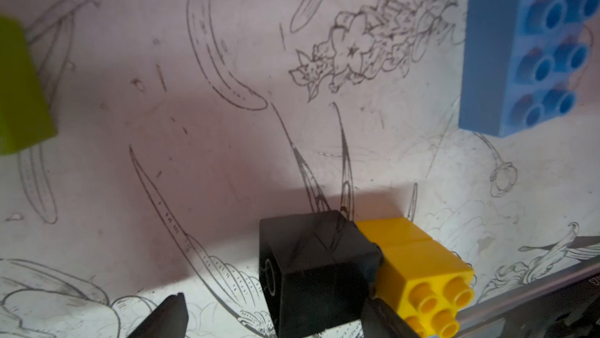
How far do the arm's fingertips sit from the yellow brick at (422, 272)? Say it as you would aloud.

Two inches.

The black brick at (311, 276) sits on which side of the fingers, left or right?

Right.

Is moving up or moving down in the wrist cam view what aims the gripper at the black brick at (311, 276)?

Up.

